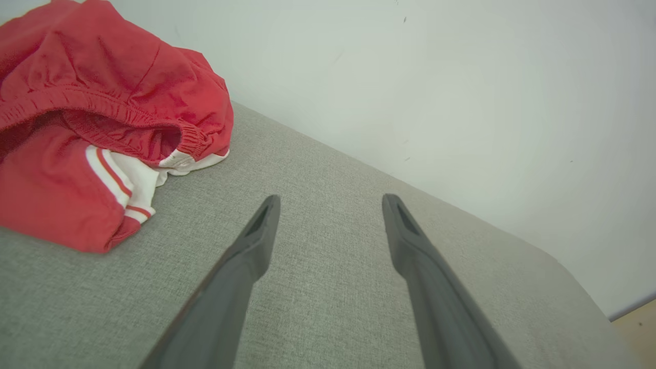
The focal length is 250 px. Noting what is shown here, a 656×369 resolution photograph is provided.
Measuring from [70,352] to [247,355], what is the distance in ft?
0.32

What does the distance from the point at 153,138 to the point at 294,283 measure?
19.3cm

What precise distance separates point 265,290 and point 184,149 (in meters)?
0.14

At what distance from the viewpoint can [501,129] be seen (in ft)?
1.98

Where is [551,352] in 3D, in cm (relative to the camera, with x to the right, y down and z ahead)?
(26.9, 19.1, 28.7)

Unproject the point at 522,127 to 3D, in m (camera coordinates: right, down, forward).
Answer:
(0.476, -0.169, 0.601)

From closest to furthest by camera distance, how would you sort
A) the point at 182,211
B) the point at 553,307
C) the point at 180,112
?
the point at 182,211, the point at 180,112, the point at 553,307

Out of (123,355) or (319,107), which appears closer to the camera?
(123,355)

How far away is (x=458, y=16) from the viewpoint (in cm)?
48.4

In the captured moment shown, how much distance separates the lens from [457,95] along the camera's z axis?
566 mm

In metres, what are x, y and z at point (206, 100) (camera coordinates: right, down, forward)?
(-0.127, -0.099, 0.254)

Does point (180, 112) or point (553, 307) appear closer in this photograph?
point (180, 112)

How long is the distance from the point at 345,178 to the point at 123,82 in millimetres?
274

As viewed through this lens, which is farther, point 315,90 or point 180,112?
point 315,90

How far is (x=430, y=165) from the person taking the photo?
0.67 metres

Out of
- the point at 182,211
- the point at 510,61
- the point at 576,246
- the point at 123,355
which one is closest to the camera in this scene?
the point at 123,355

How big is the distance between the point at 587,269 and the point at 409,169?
82.1 centimetres

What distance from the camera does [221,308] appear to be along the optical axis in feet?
0.20

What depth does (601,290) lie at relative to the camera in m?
0.92

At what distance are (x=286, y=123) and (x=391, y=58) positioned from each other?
0.911ft

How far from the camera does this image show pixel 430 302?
6.6 cm

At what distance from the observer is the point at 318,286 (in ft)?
0.71

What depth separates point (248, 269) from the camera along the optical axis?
3.05 inches
